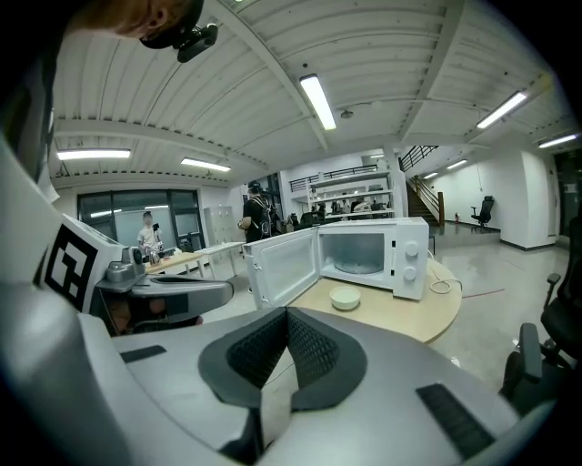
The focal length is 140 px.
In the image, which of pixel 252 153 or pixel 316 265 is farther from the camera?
pixel 252 153

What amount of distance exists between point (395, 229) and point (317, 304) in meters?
0.371

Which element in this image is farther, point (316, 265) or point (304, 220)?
point (304, 220)

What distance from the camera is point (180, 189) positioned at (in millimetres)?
3674

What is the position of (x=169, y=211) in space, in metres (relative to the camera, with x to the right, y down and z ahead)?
(-3.616, -0.835, 3.406)

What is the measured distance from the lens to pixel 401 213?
2.757 meters

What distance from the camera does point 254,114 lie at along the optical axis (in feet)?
5.899

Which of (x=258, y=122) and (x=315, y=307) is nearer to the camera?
(x=315, y=307)

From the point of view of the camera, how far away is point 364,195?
2869mm

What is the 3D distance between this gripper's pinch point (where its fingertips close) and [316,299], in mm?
449

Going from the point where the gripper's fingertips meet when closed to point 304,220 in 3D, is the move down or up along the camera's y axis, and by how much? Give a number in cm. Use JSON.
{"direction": "up", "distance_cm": 28.0}

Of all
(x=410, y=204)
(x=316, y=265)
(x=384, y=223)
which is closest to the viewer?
(x=384, y=223)

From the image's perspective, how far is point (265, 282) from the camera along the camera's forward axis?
407 mm

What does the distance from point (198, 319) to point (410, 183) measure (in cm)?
724.7

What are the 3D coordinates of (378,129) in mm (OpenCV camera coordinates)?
(2127, -2553, 2362)

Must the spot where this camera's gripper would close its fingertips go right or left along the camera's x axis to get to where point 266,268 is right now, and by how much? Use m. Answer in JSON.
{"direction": "left", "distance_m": 0.058}

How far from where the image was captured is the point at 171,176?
309.6cm

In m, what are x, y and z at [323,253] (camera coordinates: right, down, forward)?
(0.175, 0.072, 0.661)

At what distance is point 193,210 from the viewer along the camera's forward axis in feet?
13.369

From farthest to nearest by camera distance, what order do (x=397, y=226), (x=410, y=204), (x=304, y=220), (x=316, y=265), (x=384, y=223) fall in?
(x=410, y=204), (x=304, y=220), (x=316, y=265), (x=384, y=223), (x=397, y=226)

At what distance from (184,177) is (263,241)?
4.750 meters

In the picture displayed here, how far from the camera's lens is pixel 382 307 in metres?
0.373

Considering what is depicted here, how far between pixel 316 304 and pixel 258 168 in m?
4.306

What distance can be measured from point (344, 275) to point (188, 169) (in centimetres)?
457.1

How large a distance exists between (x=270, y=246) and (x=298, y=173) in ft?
20.147

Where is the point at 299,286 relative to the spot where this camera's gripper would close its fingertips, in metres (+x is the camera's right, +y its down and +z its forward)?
(0.055, 0.139, 0.430)

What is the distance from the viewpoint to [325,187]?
3460mm
